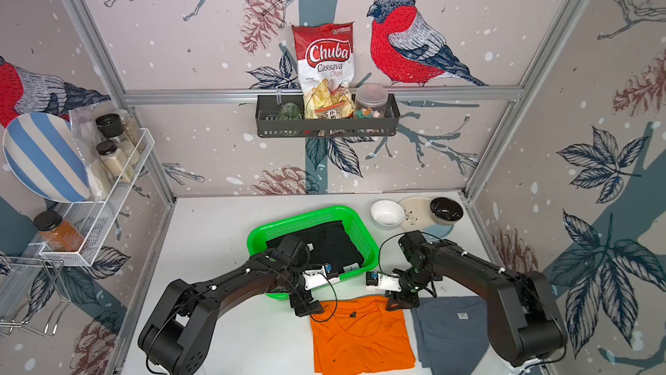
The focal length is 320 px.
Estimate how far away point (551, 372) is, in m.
0.86
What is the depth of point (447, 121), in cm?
106.1
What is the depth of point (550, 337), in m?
0.48
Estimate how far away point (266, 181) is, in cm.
123.7
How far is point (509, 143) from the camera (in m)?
1.04
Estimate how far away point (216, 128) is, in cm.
107.4
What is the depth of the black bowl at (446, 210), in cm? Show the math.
True size ≈ 12.6 cm
Edge pixels: (429, 210), (463, 210)
Size in the image = 463 - 429 = 34 px
Distance = focal length · true size / size in the image = 320 · 12.6 / 34 = 118.6 cm
